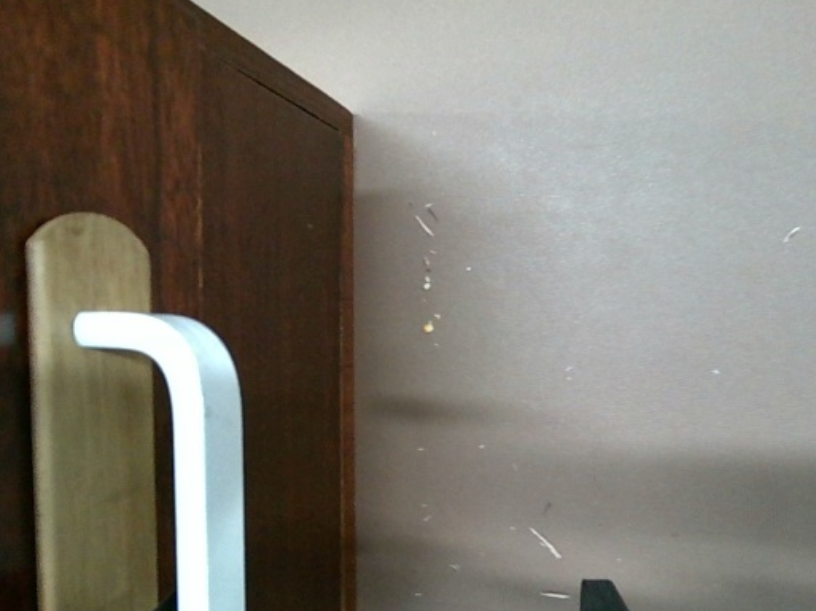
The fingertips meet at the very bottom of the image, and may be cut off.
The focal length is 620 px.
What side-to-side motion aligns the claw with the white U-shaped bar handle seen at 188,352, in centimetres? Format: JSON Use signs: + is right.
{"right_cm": -4.1}

